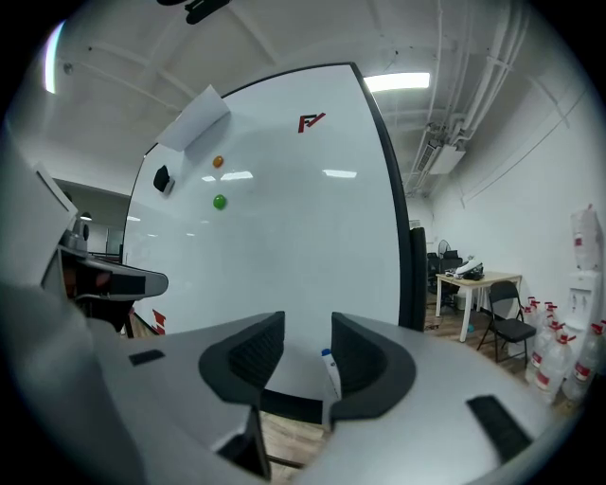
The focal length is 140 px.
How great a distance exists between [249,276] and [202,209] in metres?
0.21

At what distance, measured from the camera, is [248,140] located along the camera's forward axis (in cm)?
29.2

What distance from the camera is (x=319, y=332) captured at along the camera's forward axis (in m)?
0.21

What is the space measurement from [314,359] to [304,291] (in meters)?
0.12

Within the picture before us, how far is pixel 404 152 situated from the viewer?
2587 mm

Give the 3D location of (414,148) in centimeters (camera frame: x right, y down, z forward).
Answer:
(236.8, -206.7, 235.3)

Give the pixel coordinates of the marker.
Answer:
[331, 372]

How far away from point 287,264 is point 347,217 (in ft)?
0.41

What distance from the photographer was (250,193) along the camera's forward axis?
268 millimetres

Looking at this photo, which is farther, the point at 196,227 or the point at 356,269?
the point at 196,227

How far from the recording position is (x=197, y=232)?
0.29 metres

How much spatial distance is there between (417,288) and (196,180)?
21.35 inches

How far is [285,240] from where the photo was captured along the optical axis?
24.0 cm

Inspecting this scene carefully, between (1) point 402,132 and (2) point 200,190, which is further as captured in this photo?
(1) point 402,132

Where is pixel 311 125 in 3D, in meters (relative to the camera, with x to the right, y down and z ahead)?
(0.011, -0.254, 0.260)

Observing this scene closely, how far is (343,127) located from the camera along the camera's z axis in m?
0.24

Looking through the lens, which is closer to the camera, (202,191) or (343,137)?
(343,137)

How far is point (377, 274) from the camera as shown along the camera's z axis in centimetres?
20.2
